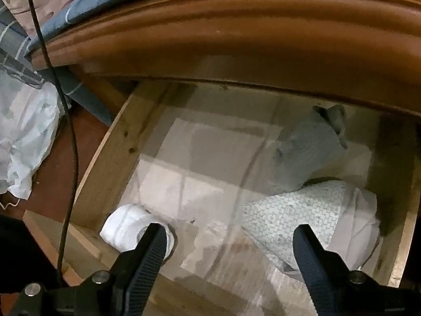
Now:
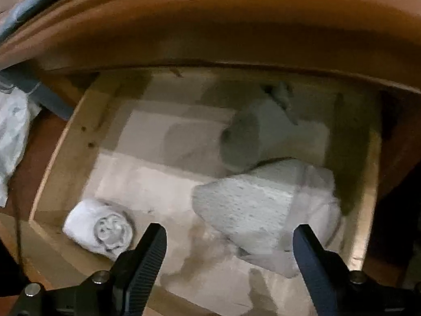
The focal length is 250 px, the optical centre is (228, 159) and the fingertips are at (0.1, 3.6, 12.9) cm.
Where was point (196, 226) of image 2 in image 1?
[240, 239]
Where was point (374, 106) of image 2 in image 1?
[418, 135]
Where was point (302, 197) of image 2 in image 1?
[347, 218]
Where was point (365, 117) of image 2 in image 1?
[407, 144]
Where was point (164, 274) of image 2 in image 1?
[203, 283]
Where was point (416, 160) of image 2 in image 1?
out of view
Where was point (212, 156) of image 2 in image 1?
[259, 172]
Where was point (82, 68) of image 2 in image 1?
[131, 75]
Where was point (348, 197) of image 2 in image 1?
[388, 219]
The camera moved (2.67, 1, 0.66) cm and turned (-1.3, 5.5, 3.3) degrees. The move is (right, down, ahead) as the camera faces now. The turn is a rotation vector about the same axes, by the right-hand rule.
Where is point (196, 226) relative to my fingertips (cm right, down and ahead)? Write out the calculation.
Match in image 1: (240, 239)
Lens distortion: too large to triangulate
Depth by eye ≈ 25.8 cm
Right of the camera ≈ -3.5 cm
Down from the camera ≈ 7.1 cm
Offset = (right, down, depth) - fingertips = (-3.5, 7.1, 25.8) - (0.1, 3.6, 12.9) = (-3.6, 3.5, 12.9) cm
If I closed now, would that point be between the fingertips? no
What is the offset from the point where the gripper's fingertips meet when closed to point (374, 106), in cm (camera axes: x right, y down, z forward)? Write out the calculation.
Match in image 1: (418, 135)
Lens distortion: significant, but it mostly cancels in the depth
With the camera's turn undone = (418, 135) rotated by (1.3, -5.5, -3.3) degrees = (381, 121)
Shift in y = 121 - 106 = 15 px
Pixels from centre = 121 - 159 = -38 px
Depth = (focal length · move down - pixels from centre · move ahead) / shift = (250 · 1 - (-38) · 0.66) / 15 = (250 - (-25.08)) / 15 = 275.08 / 15 = 18.3 cm
Right of the camera ≈ 12.3 cm
Down from the camera ≈ -4.5 cm
Offset = (right, down, depth) - fingertips = (12.3, -4.5, 18.3) - (0.1, 3.6, 12.9) = (12.2, -8.1, 5.4) cm
If I closed now, would that point be between the fingertips? no
